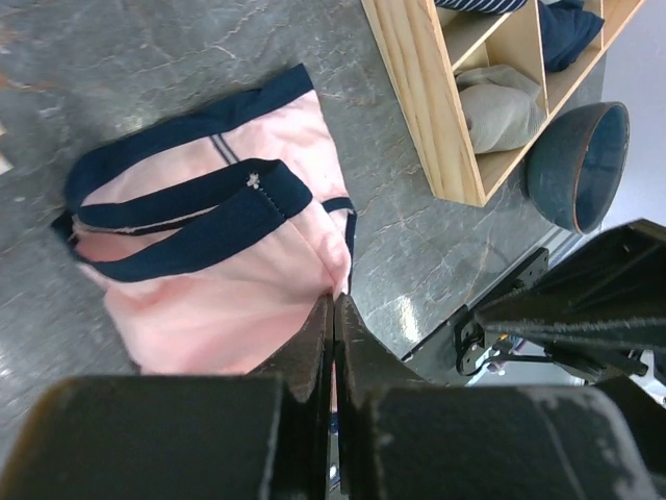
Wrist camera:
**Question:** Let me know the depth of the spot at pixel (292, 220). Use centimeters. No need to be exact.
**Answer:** 16 cm

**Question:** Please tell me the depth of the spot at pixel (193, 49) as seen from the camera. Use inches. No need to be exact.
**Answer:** 8 in

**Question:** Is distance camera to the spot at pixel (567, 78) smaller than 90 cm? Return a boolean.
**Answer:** true

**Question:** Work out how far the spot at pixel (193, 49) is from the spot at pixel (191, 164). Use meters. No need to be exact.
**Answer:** 0.06 m

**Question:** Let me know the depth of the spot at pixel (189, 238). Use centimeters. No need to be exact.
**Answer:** 17 cm

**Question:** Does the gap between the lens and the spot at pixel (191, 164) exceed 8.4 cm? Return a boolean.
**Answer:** true

